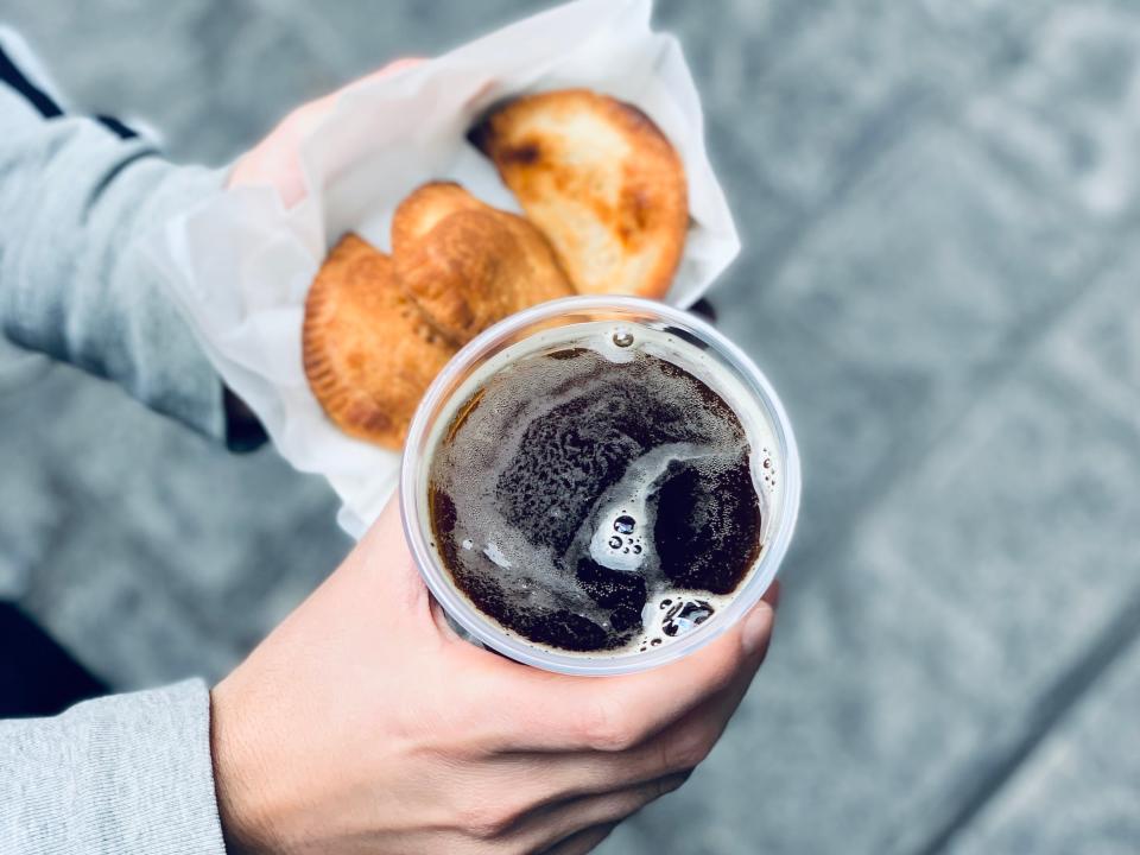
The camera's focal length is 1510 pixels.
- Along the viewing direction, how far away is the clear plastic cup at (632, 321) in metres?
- 0.382m
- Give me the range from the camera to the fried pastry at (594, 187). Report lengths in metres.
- 0.480m
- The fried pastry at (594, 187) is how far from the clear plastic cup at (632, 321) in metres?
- 0.110m
